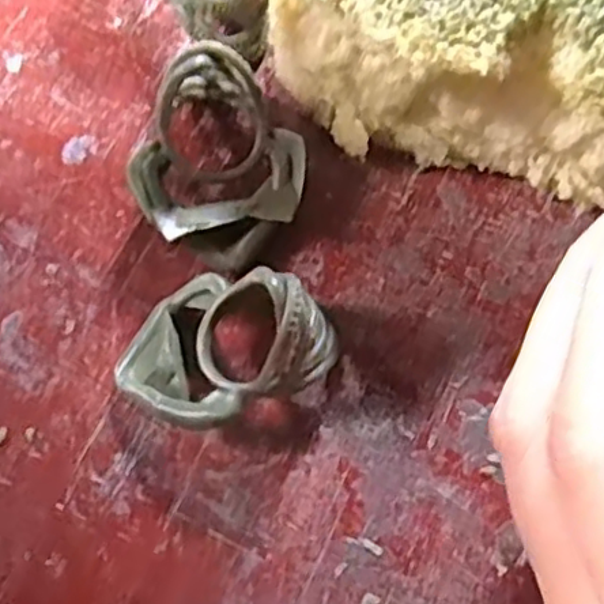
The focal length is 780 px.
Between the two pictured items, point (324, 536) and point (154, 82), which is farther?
point (154, 82)

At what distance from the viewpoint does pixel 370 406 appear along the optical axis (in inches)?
6.38

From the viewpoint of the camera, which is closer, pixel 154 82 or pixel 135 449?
pixel 135 449

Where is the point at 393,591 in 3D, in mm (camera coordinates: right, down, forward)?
(18, 57, 153)

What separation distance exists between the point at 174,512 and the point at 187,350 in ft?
0.106

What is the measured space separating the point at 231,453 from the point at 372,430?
0.095 ft

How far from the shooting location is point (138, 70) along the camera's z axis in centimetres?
18.3

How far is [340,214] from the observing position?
173mm

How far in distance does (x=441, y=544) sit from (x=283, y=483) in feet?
0.111

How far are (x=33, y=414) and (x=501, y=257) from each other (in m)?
0.104

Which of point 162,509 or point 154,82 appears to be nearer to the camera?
point 162,509

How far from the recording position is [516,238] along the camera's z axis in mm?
171

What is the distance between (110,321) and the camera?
0.168 meters

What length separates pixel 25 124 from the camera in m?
0.180

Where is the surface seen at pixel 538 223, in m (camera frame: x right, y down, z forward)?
(0.053, -0.017, 0.172)

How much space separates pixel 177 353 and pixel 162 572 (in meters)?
0.043

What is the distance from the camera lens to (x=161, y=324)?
0.160 metres

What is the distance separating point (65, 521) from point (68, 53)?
0.344ft

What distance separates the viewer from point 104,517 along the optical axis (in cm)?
15.8

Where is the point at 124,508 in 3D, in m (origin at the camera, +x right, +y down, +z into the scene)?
(-0.035, 0.041, 0.159)

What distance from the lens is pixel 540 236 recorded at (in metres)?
0.171
